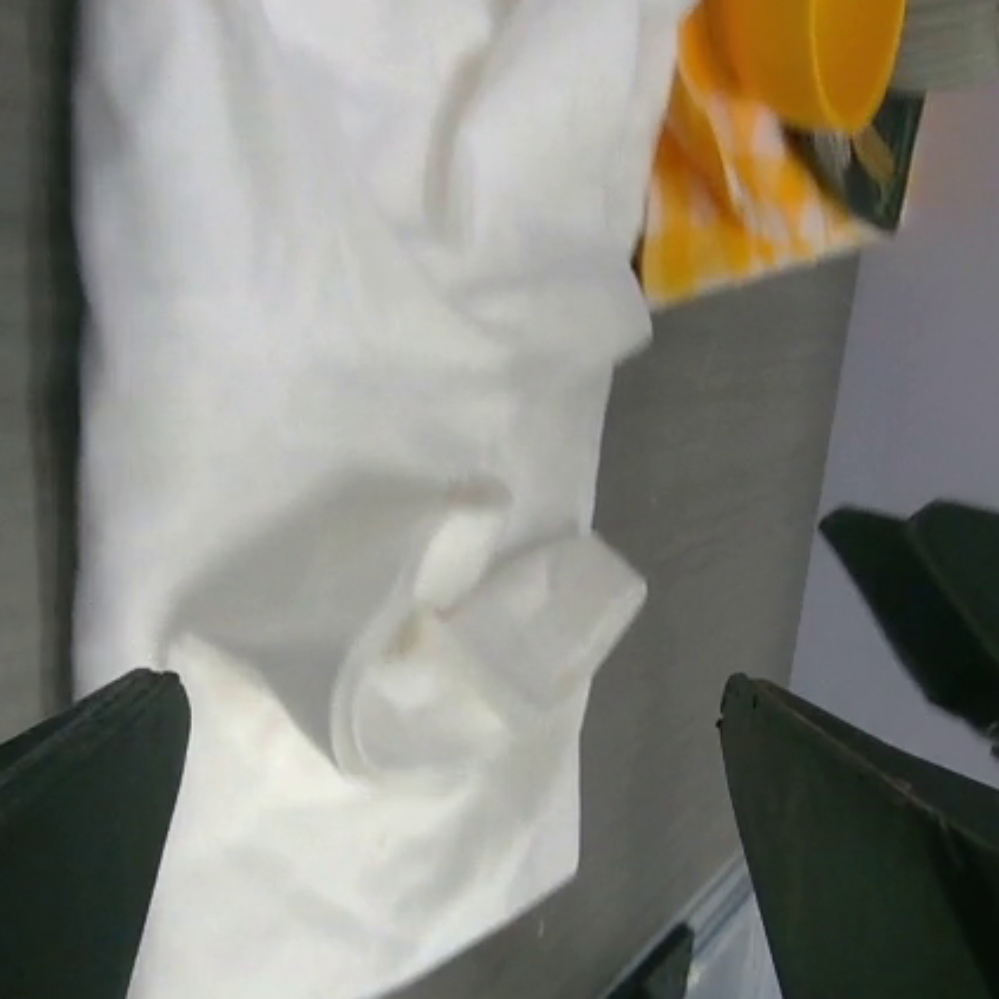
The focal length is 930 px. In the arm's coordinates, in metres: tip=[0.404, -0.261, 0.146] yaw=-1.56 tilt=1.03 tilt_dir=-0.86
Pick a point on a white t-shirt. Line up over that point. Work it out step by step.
White t-shirt: pixel (331, 402)
Going straight down, the gripper lands at: (35, 552)
Error right in the image ~ 0.081 m
Error up in the image ~ 0.030 m
Image right, in the arm's axes = (cos(yaw), sin(yaw)) = (cos(-1.56), sin(-1.56)) = (0.011, -1.000)
Image up, in the arm's axes = (-sin(yaw), cos(yaw)) = (1.000, 0.011)
Move = error right * image right + error up * image up = 0.081 * (0.011, -1.000) + 0.030 * (1.000, 0.011) = (0.031, -0.081) m
Target = tip + move = (0.404, -0.261) + (0.031, -0.081) = (0.435, -0.342) m
Distance to move = sqrt(0.031**2 + (-0.081)**2) = 0.087 m
Already lined up (within 0.02 m)? 0.087 >= 0.02, so no
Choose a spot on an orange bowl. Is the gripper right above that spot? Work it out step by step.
Orange bowl: pixel (801, 48)
Going straight down, the gripper lands at: (35, 552)
Error right in the image ~ 0.307 m
Error up in the image ~ 0.158 m
Image right, in the arm's axes = (cos(yaw), sin(yaw)) = (cos(-1.56), sin(-1.56)) = (0.011, -1.000)
Image up, in the arm's axes = (-sin(yaw), cos(yaw)) = (1.000, 0.011)
Move = error right * image right + error up * image up = 0.307 * (0.011, -1.000) + 0.158 * (1.000, 0.011) = (0.161, -0.305) m
Target = tip + move = (0.404, -0.261) + (0.161, -0.305) = (0.565, -0.566) m
Distance to move = sqrt(0.161**2 + (-0.305)**2) = 0.345 m
Lined up (within 0.02 m)? 0.345 >= 0.02, so no
